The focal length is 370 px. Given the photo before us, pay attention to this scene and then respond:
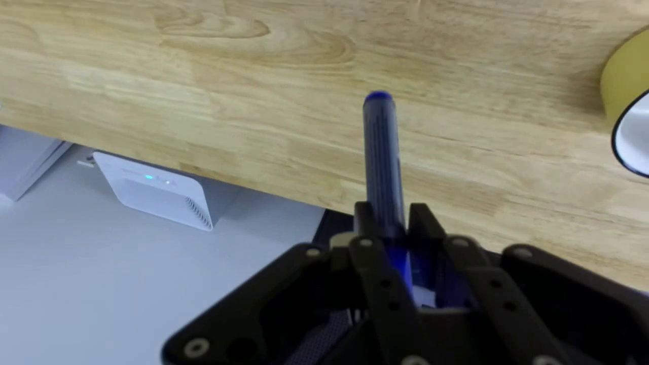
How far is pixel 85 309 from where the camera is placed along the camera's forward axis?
1002mm

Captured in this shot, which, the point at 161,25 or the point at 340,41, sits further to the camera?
the point at 161,25

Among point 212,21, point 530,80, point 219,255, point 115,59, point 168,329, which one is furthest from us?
point 219,255

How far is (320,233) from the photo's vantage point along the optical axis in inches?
47.89

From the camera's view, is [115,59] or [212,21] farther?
[115,59]

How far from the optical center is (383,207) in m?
0.162

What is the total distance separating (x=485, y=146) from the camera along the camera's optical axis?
0.415m

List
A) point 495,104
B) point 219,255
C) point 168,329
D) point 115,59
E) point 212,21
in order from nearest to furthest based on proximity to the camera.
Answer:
point 495,104 < point 212,21 < point 115,59 < point 168,329 < point 219,255

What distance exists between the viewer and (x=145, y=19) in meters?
0.435

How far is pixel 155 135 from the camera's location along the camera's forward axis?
1.901 feet

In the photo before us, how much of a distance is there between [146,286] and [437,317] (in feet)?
3.714

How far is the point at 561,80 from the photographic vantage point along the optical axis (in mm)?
342

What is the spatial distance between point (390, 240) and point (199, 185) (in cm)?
90.5

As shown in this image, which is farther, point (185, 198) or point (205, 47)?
point (185, 198)

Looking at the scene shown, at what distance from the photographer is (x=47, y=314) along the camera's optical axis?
98.6 centimetres

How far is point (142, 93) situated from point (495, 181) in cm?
48.3

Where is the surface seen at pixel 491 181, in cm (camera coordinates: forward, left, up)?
(44.6, -19.8, 0.3)

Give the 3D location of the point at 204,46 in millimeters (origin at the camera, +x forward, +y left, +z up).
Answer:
(437, 143, 162)

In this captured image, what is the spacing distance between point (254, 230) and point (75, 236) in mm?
530

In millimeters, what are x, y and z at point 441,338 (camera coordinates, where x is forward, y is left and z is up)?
(87, -27, -36)

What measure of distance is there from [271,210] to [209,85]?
31.74 inches

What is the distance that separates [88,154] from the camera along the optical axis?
4.293 feet

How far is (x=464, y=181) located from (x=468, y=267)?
14.77 inches
